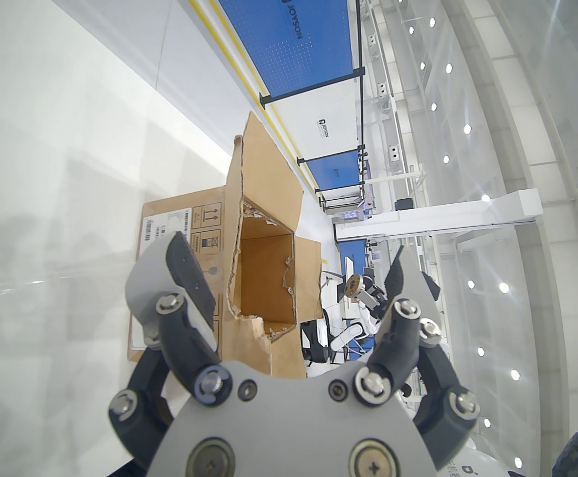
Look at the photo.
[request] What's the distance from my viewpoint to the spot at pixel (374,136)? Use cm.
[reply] 596.3
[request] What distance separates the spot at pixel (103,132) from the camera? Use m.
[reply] 0.293
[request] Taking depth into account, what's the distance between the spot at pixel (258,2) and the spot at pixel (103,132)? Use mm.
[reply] 2034
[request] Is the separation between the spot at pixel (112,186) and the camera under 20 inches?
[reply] yes
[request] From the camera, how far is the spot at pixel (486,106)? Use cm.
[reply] 455.7
